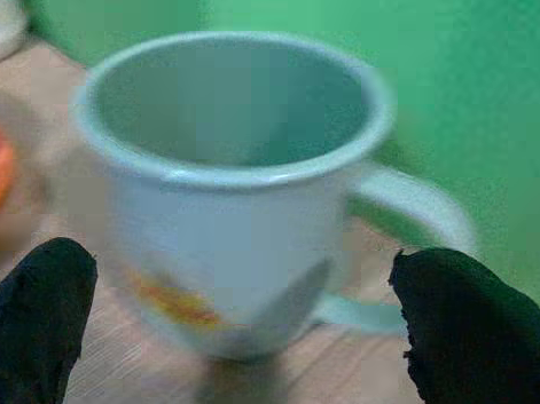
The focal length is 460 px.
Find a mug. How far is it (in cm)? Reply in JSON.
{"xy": [233, 187], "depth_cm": 10.7}
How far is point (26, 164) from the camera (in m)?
0.230
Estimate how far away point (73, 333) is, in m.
0.084
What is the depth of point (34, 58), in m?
0.325
